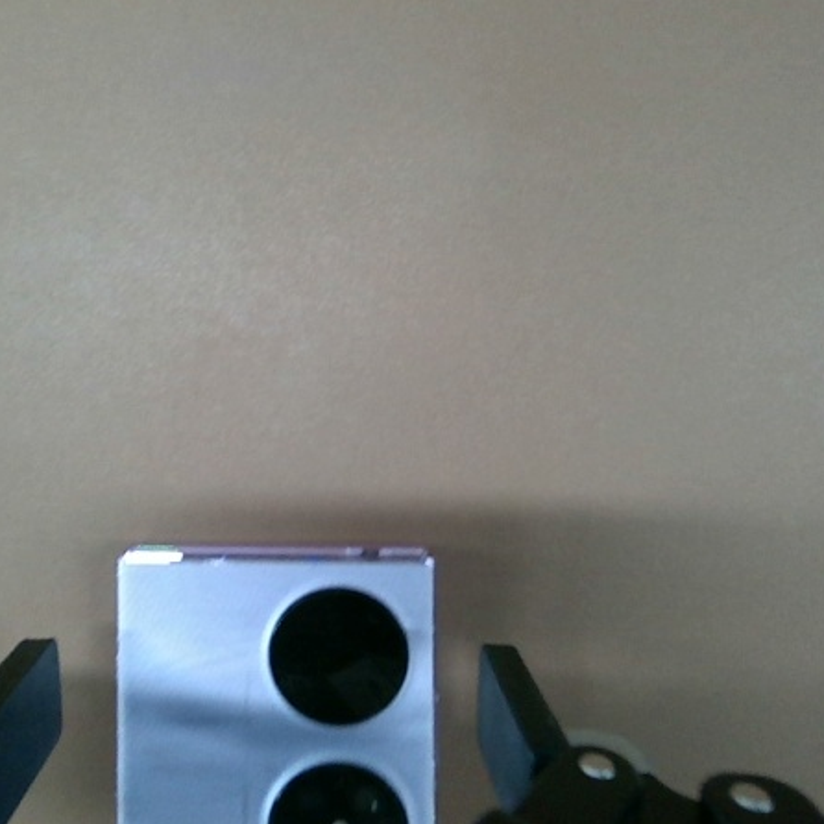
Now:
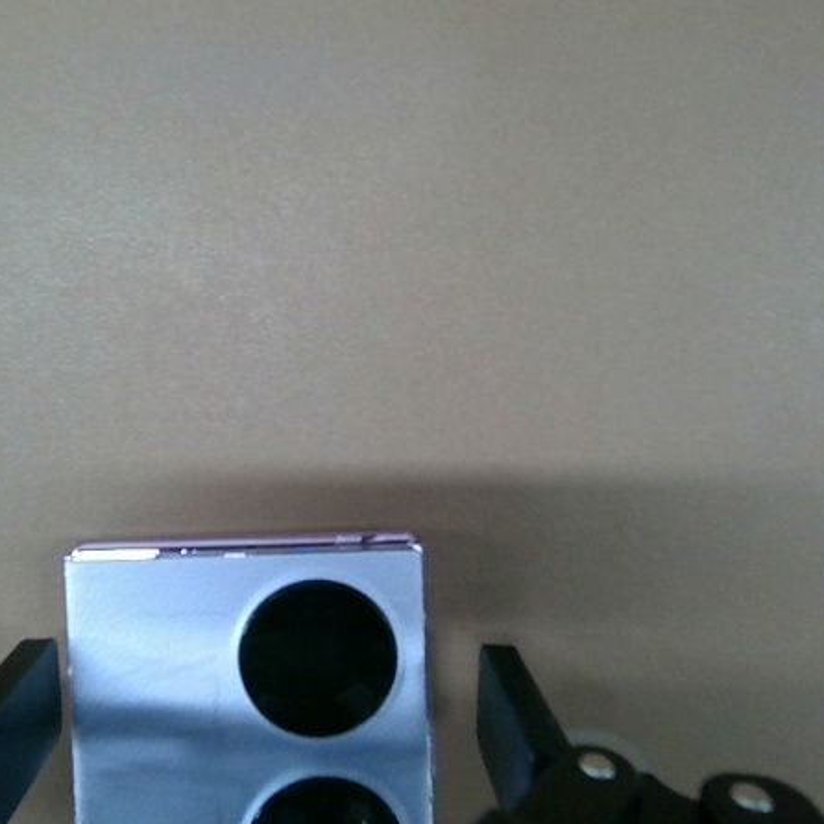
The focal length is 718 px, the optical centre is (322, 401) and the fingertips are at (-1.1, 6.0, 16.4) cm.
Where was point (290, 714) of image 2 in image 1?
[311, 705]
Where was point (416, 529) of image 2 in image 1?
[428, 545]
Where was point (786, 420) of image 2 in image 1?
[760, 461]
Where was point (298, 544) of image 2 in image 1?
[324, 554]
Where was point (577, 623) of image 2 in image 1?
[573, 631]
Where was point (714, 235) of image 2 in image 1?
[701, 294]
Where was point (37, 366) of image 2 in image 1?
[97, 388]
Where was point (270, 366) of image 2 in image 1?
[303, 396]
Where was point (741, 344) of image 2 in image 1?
[723, 392]
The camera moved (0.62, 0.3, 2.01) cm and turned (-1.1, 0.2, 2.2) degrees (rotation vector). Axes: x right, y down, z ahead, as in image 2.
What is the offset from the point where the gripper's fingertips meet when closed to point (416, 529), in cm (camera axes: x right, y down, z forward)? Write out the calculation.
Same point in image 1: (428, 545)
Lens distortion: small
Without the rotation = (428, 545) rotated by (1.1, -0.2, -2.2) degrees = (430, 527)
Parallax in x = 430 - 416 = 14 px
Pixels from centre = 430 - 322 = 108 px
Depth = (focal length · move right - pixels from centre · move ahead) / parallax = (718 · 0.62 - 108 · 2.01) / 14 = (445.16 - 217.08) / 14 = 228.08 / 14 = 16.3 cm
Right of the camera = (x - centre x) · depth / focal length = (416 - 322) · 16.3 / 718 = 2.1 cm
Down from the camera = (y - centre y) · depth / focal length = (529 - 401) · 16.3 / 718 = 2.9 cm
Offset = (right, down, depth) - fingertips = (2.1, 2.9, 16.3) - (-1.1, 6.0, 16.4) = (3.2, -3.1, -0.1) cm
Between the fingers? no
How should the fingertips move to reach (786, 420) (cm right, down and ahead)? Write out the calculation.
Same point in image 1: (760, 461)
Lens distortion: small
Without the rotation = (760, 461) rotated by (1.1, -0.2, -2.2) degrees = (758, 430)
Parallax in x = 758 - 786 = -28 px
Pixels from centre = 758 - 322 = 436 px
Depth = (focal length · move right - pixels from centre · move ahead) / parallax = (718 · 0.62 - 436 · 2.01) / (-28) = (445.16 - 876.36) / (-28) = -431.2 / (-28) = 15.4 cm
Right of the camera = (x - centre x) · depth / focal length = (786 - 322) · 15.4 / 718 = 10.0 cm
Down from the camera = (y - centre y) · depth / focal length = (420 - 401) · 15.4 / 718 = 0.4 cm
Offset = (right, down, depth) - fingertips = (10.0, 0.4, 15.4) - (-1.1, 6.0, 16.4) = (11.1, -5.6, -1.0) cm
Between the fingers? no
